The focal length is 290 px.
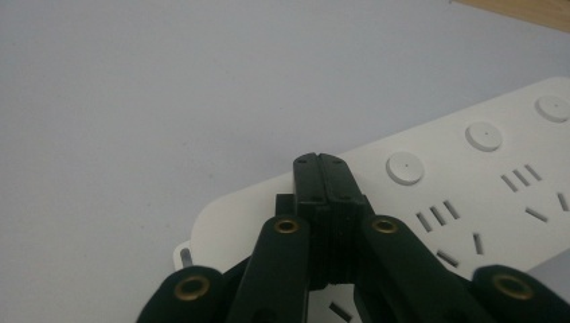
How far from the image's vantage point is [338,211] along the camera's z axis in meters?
0.075

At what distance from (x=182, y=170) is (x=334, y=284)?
106 millimetres

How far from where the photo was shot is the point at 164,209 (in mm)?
143

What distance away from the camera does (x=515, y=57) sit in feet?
0.699

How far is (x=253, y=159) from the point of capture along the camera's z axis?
160 mm

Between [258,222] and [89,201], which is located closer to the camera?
[258,222]

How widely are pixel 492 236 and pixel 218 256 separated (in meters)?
0.102

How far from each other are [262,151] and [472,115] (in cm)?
10.7

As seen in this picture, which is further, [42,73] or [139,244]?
[42,73]

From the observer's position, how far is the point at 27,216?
139 millimetres

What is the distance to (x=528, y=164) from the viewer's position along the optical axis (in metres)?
0.126

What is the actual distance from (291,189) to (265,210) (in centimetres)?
1.7

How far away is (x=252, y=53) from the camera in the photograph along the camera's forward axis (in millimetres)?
207

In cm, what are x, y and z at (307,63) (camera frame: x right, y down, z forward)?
(1.6, -6.8, 20.3)

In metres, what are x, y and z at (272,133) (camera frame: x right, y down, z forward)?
(-0.007, -0.016, 0.169)

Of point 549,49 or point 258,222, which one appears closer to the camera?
point 258,222

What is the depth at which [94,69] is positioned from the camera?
0.194 metres
